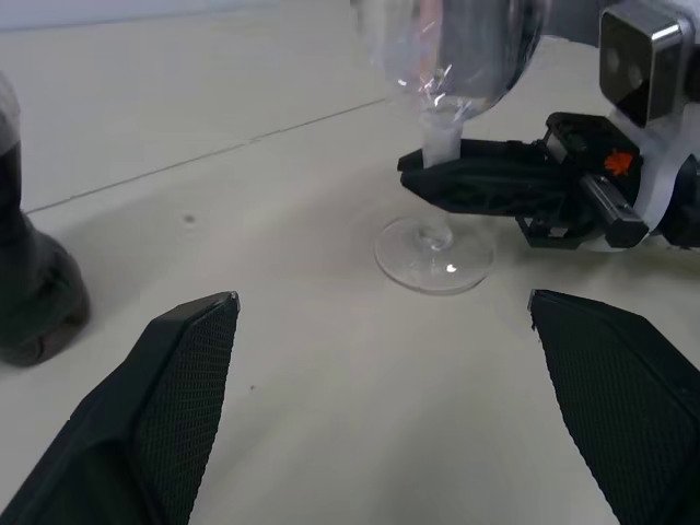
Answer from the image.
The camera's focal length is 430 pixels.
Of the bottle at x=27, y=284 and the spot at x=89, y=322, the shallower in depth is the bottle at x=27, y=284.
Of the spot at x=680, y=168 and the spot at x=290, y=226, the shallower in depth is the spot at x=680, y=168.
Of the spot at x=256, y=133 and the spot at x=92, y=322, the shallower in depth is the spot at x=92, y=322.
